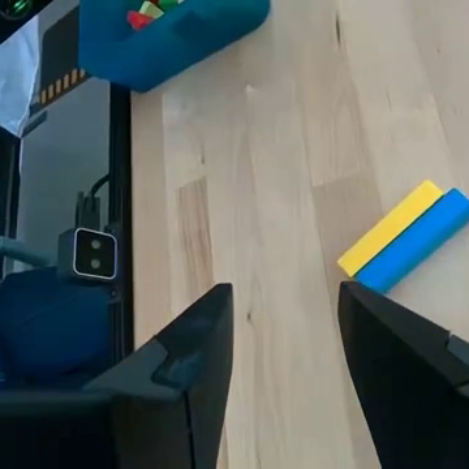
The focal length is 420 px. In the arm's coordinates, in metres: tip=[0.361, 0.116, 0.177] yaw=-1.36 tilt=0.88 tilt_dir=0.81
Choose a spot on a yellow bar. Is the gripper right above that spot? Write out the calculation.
Yellow bar: pixel (424, 196)
Going straight down, the gripper lands at: (430, 348)
Offset right in the image ≈ 0.013 m
Offset up in the image ≈ 0.083 m
Image right, in the arm's axes = (cos(yaw), sin(yaw)) = (cos(-1.36), sin(-1.36)) = (0.209, -0.978)
Image up, in the arm's axes = (-sin(yaw), cos(yaw)) = (0.978, 0.209)
Move = offset right * image right + offset up * image up = 0.013 * (0.209, -0.978) + 0.083 * (0.978, 0.209) = (0.084, 0.005) m
New position = tip + move = (0.361, 0.116) + (0.084, 0.005) = (0.445, 0.121) m
Distance to move = sqrt(0.084^2 + 0.005^2) = 0.084 m
Lined up (within 0.02 m)? 0.084 >= 0.02, so no
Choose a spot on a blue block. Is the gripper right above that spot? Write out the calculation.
Blue block: pixel (450, 214)
Going straight down, the gripper lands at: (430, 348)
Offset right in the image ≈ 0.024 m
Offset up in the image ≈ 0.070 m
Image right, in the arm's axes = (cos(yaw), sin(yaw)) = (cos(-1.36), sin(-1.36)) = (0.209, -0.978)
Image up, in the arm's axes = (-sin(yaw), cos(yaw)) = (0.978, 0.209)
Move = offset right * image right + offset up * image up = 0.024 * (0.209, -0.978) + 0.070 * (0.978, 0.209) = (0.073, -0.009) m
New position = tip + move = (0.361, 0.116) + (0.073, -0.009) = (0.434, 0.107) m
Distance to move = sqrt(0.073^2 + (-0.009)^2) = 0.074 m
Lined up (within 0.02 m)? 0.074 >= 0.02, so no
